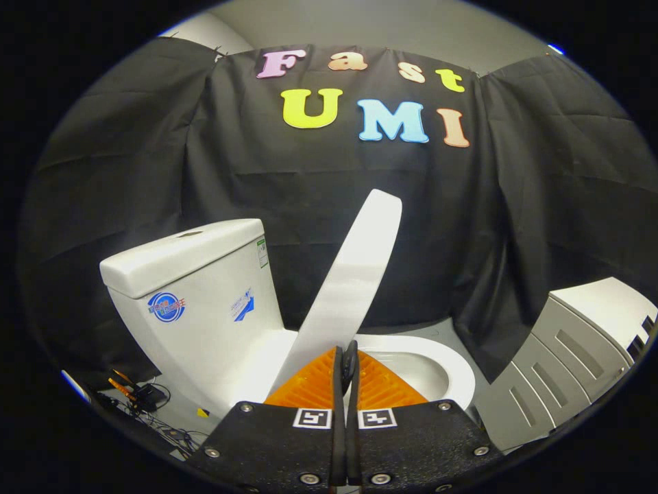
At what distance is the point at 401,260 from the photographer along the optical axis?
1.051m

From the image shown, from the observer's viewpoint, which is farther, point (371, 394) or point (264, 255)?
point (264, 255)

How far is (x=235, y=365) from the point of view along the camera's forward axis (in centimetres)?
31.1

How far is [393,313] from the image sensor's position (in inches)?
43.77

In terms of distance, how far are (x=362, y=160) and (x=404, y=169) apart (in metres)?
0.211

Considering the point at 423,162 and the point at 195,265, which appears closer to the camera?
the point at 195,265

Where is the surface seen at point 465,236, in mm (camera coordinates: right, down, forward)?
(719, -73, 1040)

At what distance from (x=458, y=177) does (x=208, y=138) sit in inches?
53.74

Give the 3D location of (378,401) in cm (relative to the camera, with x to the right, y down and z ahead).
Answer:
(2.0, 7.7, 7.3)

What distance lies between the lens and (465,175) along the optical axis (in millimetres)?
990

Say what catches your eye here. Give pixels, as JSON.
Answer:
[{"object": "white lid", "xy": [354, 271]}]

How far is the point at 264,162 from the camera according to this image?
100.8cm

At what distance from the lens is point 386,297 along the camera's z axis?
108.7 cm

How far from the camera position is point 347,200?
1026mm

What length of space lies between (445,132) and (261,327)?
52.51 inches

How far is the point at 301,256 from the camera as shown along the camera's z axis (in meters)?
1.055

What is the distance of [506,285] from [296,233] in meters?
1.085
